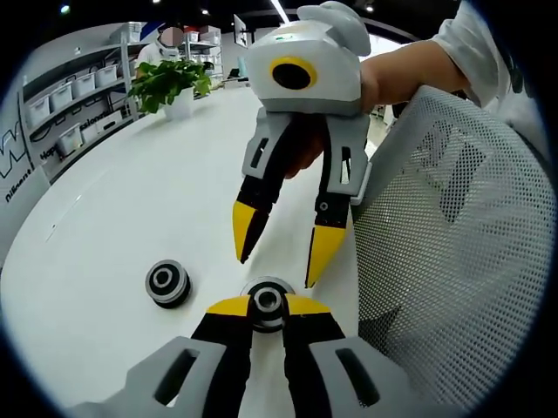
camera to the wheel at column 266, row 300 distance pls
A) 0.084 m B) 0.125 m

B) 0.125 m

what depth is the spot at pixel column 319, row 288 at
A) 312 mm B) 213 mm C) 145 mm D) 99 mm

C) 145 mm

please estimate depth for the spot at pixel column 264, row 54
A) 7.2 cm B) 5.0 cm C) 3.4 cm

A) 7.2 cm

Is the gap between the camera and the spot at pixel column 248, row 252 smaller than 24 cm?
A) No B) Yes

B) Yes

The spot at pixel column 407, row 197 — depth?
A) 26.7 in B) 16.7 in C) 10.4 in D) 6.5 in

D) 6.5 in

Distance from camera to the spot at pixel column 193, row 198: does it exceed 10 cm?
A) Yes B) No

A) Yes

